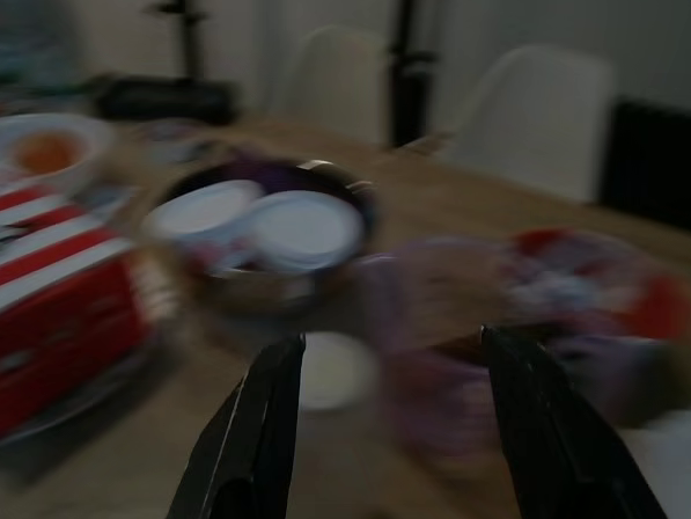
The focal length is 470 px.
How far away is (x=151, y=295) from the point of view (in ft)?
1.424

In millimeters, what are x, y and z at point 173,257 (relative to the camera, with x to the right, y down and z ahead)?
(-136, -2, 370)

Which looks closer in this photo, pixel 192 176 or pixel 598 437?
pixel 598 437

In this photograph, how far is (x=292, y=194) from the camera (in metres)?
0.404

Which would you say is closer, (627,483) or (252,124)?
(627,483)

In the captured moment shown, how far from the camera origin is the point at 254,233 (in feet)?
1.214

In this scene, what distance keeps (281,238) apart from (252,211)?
3.7cm

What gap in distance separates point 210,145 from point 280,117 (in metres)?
0.153

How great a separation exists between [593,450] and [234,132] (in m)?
0.757

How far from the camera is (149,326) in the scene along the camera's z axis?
386 millimetres

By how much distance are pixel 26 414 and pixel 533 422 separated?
0.347 m

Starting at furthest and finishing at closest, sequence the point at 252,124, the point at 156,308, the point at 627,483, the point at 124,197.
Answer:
the point at 252,124 → the point at 124,197 → the point at 156,308 → the point at 627,483

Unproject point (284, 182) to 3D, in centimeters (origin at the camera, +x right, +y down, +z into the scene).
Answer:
(-5.7, -7.2, 43.4)

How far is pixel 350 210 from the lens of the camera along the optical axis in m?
0.402

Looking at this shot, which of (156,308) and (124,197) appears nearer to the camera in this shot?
(156,308)

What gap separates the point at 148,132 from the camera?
2.417 feet

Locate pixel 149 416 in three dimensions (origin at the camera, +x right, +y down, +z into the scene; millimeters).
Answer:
(-141, 113, 341)

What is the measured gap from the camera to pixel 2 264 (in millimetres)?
299

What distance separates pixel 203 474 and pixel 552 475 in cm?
5.2

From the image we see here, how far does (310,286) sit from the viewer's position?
37.4 cm

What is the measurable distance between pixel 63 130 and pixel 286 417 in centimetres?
66.1

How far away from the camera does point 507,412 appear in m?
0.093

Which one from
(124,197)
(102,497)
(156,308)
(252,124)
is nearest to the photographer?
(102,497)
